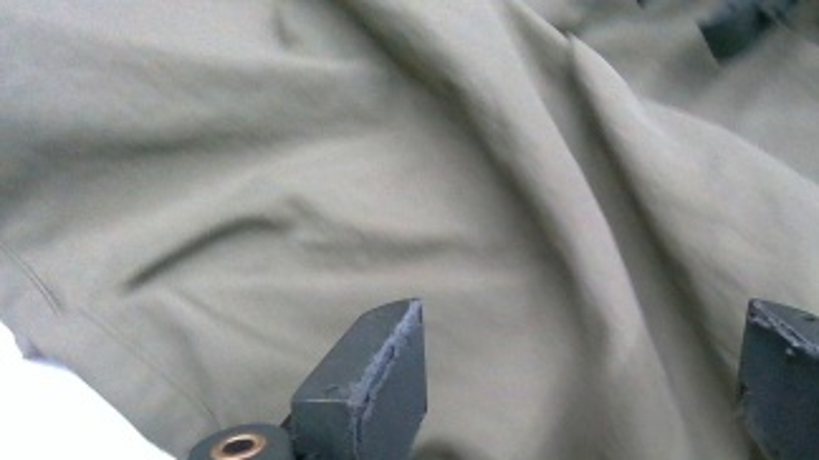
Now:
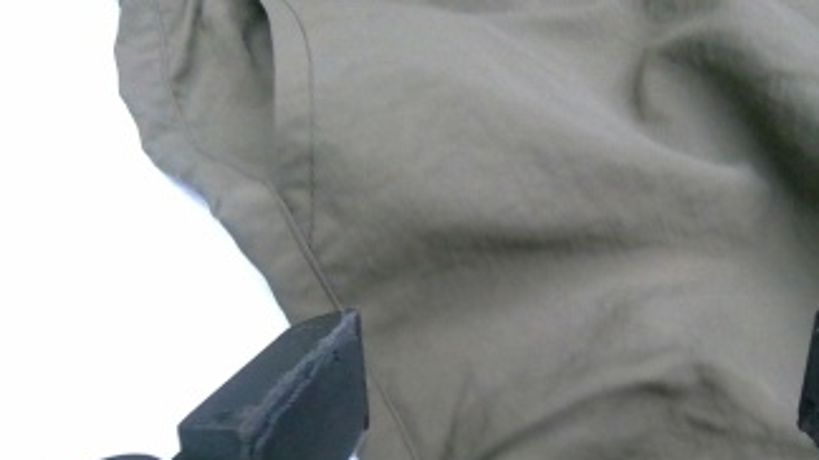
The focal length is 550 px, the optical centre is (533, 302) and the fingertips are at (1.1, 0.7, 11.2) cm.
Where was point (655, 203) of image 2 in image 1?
[270, 97]
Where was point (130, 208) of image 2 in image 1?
out of view
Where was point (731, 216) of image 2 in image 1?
[350, 96]
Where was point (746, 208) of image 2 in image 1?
[363, 88]
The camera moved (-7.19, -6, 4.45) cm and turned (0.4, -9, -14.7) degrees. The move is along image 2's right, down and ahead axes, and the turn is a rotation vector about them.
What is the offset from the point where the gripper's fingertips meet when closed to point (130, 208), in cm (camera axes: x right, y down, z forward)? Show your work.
Same point in image 1: out of view, so can't triangulate
Depth ≈ 16.0 cm
Right of the camera ≈ -11.9 cm
Down from the camera ≈ -2.8 cm
From the fingertips = (right, down, depth) - fingertips = (-11.9, -2.8, 16.0) - (1.1, 0.7, 11.2) = (-13.0, -3.5, 4.8) cm
Between the fingers? no
